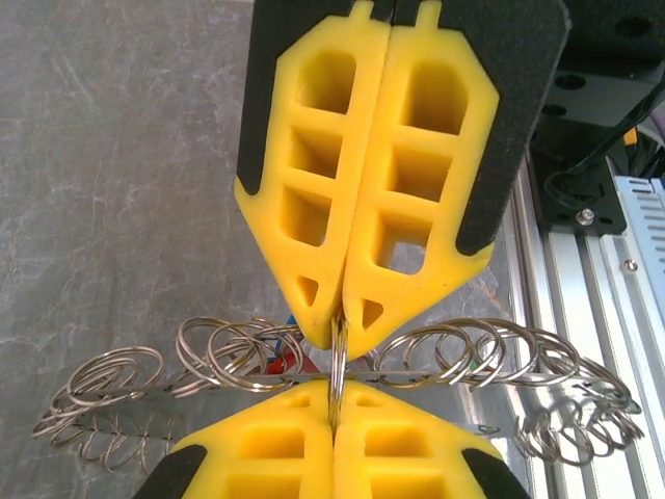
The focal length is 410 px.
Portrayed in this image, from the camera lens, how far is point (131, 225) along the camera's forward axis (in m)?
0.353

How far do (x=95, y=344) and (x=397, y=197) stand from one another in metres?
0.296

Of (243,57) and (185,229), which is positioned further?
(243,57)

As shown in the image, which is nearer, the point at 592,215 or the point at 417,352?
the point at 417,352

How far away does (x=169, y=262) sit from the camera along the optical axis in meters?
0.333

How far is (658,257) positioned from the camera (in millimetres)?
331

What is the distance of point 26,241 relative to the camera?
0.345 metres

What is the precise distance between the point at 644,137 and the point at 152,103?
508 mm

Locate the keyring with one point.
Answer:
(436, 359)

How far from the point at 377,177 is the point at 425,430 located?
0.045m

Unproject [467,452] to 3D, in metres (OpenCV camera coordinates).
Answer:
(0.021, 0.031, 0.062)

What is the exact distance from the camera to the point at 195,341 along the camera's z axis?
0.293 metres

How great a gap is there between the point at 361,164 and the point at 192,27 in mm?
556

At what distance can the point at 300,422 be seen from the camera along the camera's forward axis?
72 mm

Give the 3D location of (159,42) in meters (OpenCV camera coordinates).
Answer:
(-0.210, -0.261, 0.507)

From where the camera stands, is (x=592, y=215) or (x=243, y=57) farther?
(x=243, y=57)

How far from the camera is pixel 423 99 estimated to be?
0.076 m

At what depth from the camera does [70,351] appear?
292mm
